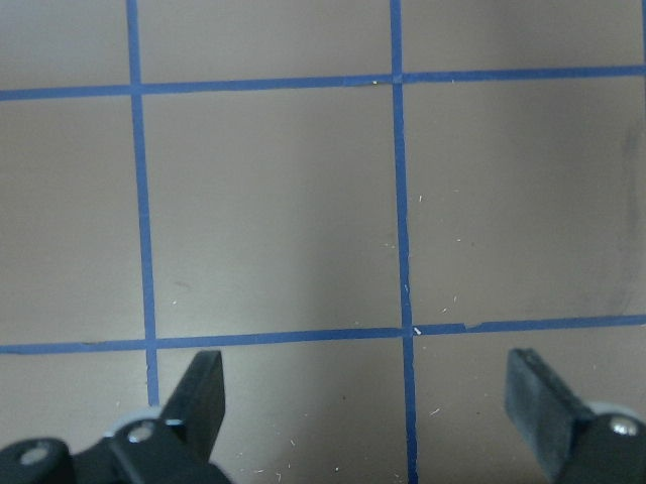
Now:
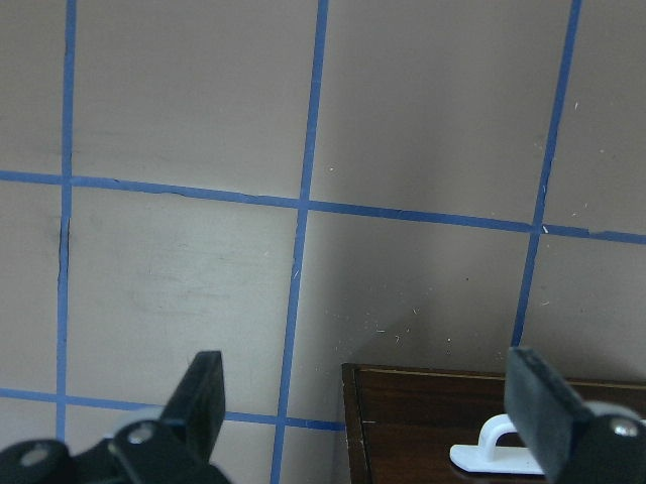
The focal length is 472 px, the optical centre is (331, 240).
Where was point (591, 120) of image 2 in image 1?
[441, 209]
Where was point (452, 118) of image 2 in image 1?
[294, 230]
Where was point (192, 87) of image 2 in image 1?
[16, 241]
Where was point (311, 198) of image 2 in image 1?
[158, 336]
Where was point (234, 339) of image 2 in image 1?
out of view
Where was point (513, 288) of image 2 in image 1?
[396, 401]
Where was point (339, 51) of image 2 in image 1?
[164, 181]
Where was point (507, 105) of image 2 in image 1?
[348, 208]
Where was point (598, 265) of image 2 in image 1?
[483, 360]
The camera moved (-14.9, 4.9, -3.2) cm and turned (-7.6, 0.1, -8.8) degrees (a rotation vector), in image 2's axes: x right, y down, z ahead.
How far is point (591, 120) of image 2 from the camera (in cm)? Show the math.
Same point in image 1: (441, 209)
Lens distortion: small
Corrected for the turn = (441, 209) rotated by (7.6, -0.1, 8.8) degrees = (450, 163)
Shift in x = 450 - 591 = -141 px
Pixels from centre = 450 - 331 = 119 px
Depth = (focal length * move right - pixels from centre * move ahead) / shift = (472 * (-14.9) - 119 * (-3.2)) / (-141) = (-7032.8 - (-380.8)) / (-141) = -6652 / (-141) = 47.2 cm
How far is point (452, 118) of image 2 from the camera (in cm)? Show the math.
Same point in image 1: (294, 230)
Lens distortion: small
Corrected for the turn = (294, 230) rotated by (7.6, -0.1, 8.8) degrees = (300, 161)
Shift in x = 300 - 452 = -152 px
Pixels from centre = 300 - 331 = -31 px
Depth = (focal length * move right - pixels from centre * move ahead) / shift = (472 * (-14.9) - (-31) * (-3.2)) / (-152) = (-7032.8 - 99.2) / (-152) = -7132 / (-152) = 46.9 cm
